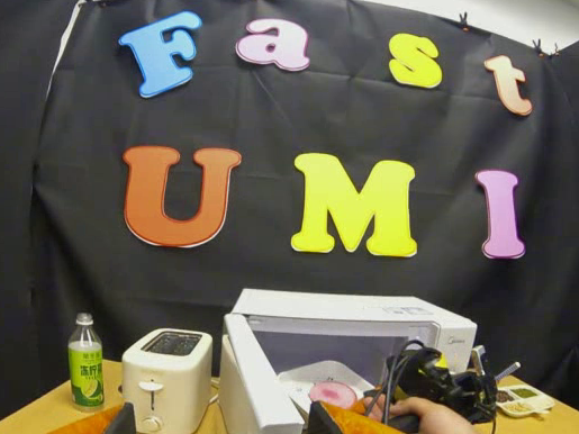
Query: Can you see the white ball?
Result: no
Query: depth of the cream two-slot toaster at (165, 382)
(Unit: centimeters)
Result: 43.0cm
